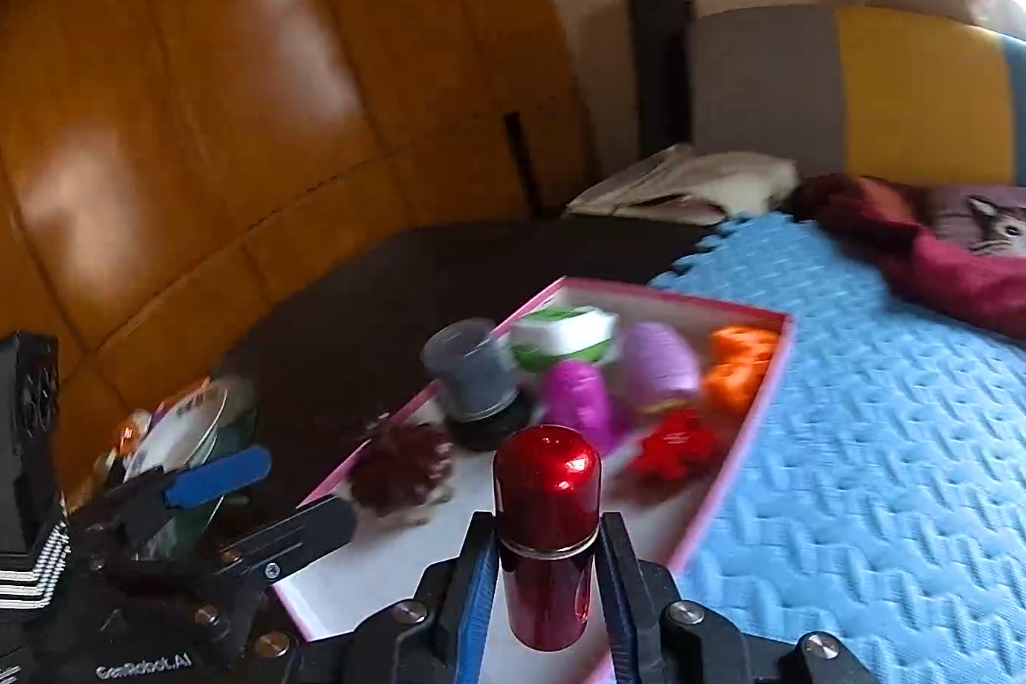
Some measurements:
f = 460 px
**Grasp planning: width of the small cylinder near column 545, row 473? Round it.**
That'd be about 0.02 m.

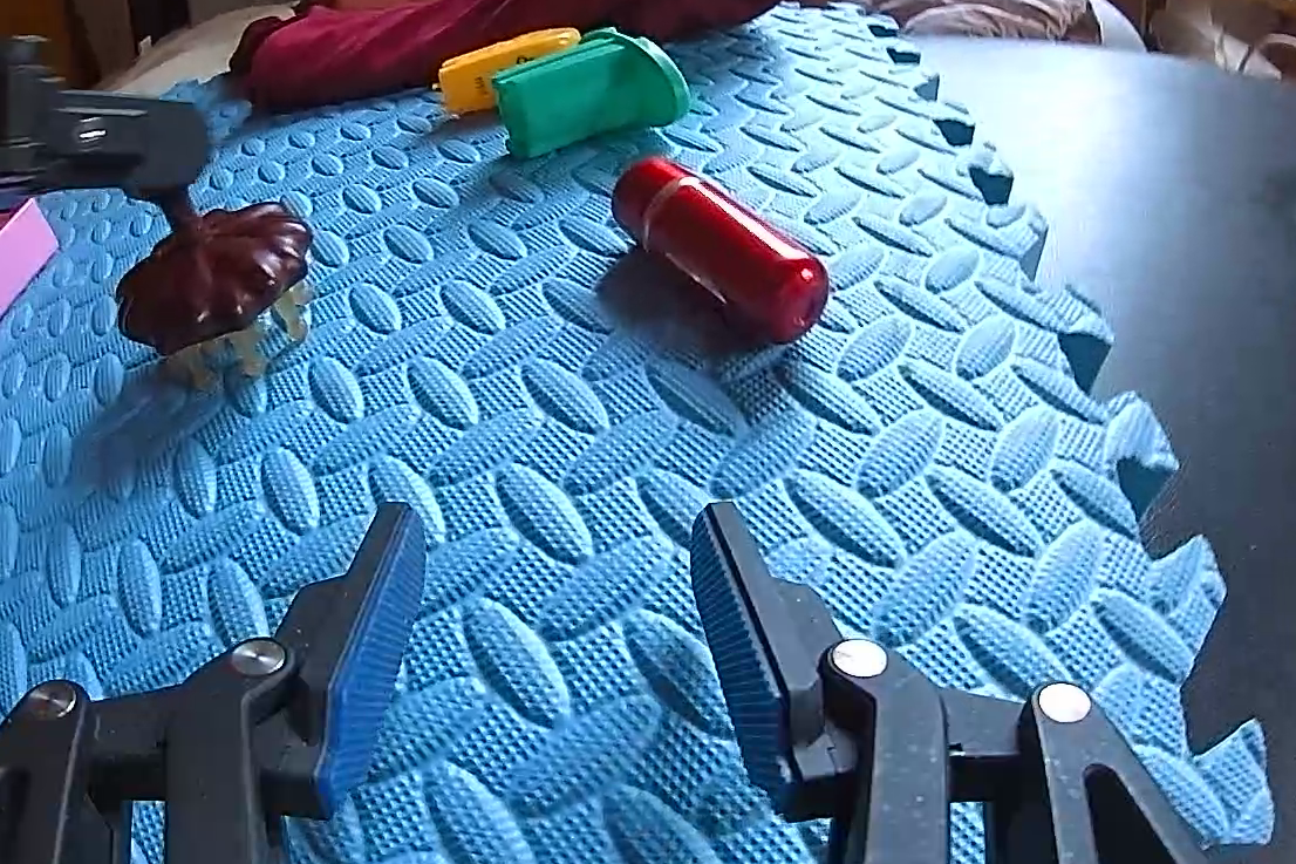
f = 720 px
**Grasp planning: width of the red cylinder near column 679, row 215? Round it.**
That'd be about 0.02 m.

